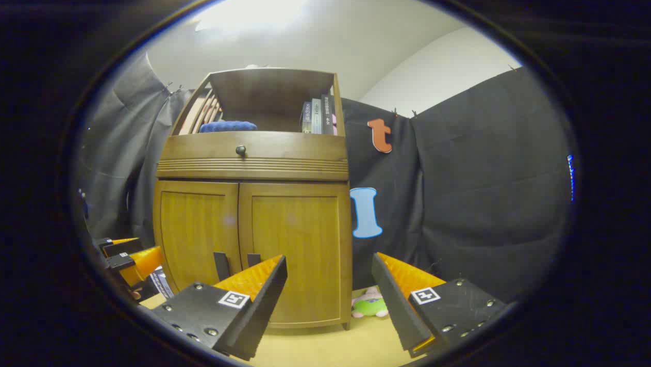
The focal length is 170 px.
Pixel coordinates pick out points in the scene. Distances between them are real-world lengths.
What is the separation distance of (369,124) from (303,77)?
589mm

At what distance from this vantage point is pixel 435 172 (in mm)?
955

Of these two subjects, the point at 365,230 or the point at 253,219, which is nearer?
the point at 253,219

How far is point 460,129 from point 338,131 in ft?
3.145

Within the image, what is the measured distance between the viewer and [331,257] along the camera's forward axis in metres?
0.380

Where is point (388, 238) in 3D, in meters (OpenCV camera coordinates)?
(0.370, 0.360, 0.866)

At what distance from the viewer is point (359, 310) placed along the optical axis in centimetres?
43.2

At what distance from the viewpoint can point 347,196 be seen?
1.381 ft

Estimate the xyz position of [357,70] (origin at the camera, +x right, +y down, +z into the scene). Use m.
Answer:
(0.448, -1.822, 1.811)

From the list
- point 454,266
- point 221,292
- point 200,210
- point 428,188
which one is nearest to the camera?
point 221,292

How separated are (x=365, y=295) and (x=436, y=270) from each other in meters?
0.597

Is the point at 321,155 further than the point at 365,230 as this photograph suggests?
No

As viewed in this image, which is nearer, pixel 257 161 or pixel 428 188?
pixel 257 161

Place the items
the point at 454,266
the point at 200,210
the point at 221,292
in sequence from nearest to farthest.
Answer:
the point at 221,292 < the point at 200,210 < the point at 454,266

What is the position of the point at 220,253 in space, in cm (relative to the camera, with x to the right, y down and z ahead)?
(-22.9, 16.9, 27.6)

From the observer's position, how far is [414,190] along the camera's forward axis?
0.999 m

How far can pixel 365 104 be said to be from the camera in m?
1.077

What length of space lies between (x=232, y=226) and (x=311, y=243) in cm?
19.5

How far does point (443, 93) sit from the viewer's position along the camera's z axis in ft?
3.207

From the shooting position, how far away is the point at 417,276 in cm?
8.9

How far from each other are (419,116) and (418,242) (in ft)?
3.761

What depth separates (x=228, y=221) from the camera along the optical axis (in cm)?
32.9

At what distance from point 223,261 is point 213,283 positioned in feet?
0.376
